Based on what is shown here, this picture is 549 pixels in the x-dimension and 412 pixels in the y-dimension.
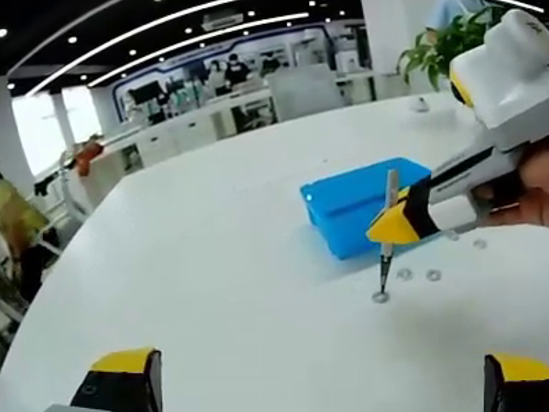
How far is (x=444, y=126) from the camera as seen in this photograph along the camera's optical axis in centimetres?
65.1

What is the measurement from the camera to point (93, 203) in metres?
2.602

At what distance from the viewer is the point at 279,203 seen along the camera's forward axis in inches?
19.32

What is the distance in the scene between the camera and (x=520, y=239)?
0.248 metres

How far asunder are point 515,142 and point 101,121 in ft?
21.069

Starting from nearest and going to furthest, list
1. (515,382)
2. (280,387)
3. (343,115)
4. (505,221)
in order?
(515,382) < (505,221) < (280,387) < (343,115)

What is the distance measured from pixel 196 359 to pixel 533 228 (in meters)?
0.410

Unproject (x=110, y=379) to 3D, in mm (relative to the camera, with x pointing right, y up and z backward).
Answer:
(-55, -53, -70)

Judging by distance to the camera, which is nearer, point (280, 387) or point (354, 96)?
point (280, 387)

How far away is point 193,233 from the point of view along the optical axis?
1.578 ft

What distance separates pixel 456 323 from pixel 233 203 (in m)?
0.429

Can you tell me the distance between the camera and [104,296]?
0.384 metres

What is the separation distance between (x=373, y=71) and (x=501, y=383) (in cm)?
357.7

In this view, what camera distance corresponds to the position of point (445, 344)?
18.5 centimetres

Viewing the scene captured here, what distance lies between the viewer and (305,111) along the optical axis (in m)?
1.695

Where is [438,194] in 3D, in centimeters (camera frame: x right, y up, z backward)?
(10.4, 0.8, -16.5)

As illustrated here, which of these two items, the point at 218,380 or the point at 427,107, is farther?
the point at 427,107

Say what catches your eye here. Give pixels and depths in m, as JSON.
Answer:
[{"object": "blue container", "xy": [358, 212], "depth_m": 0.391}]
